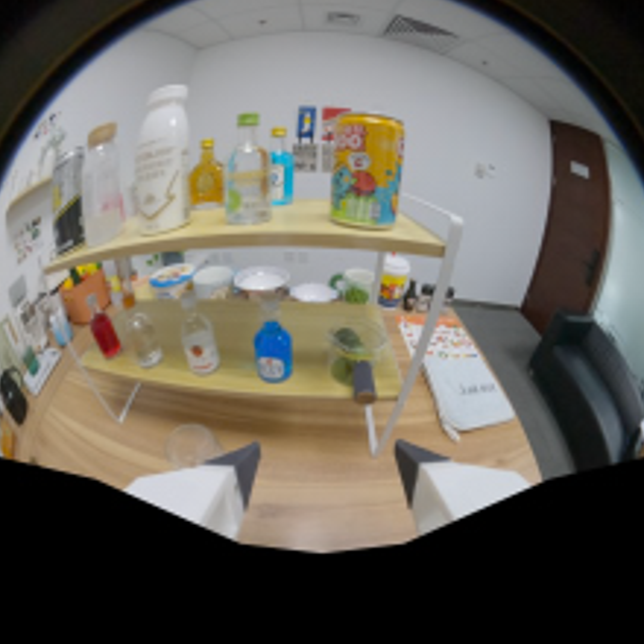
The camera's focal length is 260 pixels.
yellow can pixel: (364, 171)
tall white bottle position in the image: (162, 156)
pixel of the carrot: Carrot not found
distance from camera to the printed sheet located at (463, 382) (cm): 47
